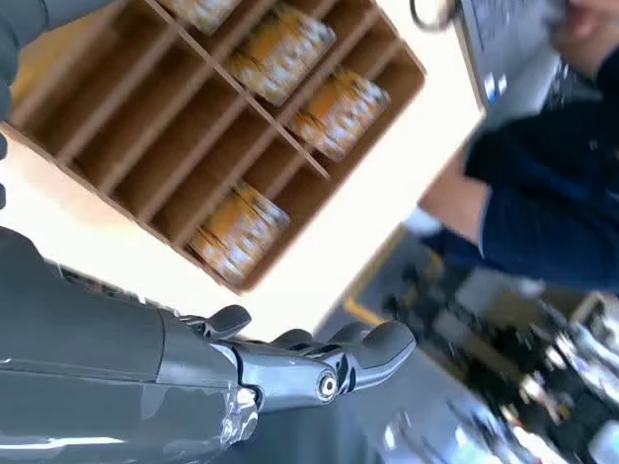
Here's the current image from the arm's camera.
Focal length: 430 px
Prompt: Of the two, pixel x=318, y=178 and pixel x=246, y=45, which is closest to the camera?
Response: pixel x=246, y=45

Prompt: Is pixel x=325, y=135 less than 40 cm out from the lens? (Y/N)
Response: Y

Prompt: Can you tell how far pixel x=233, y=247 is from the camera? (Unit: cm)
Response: ~25 cm

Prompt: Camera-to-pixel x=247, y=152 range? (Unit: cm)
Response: ~24 cm

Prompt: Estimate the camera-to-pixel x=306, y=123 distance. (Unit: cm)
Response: ~25 cm

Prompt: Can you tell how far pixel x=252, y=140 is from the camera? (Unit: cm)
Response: ~24 cm

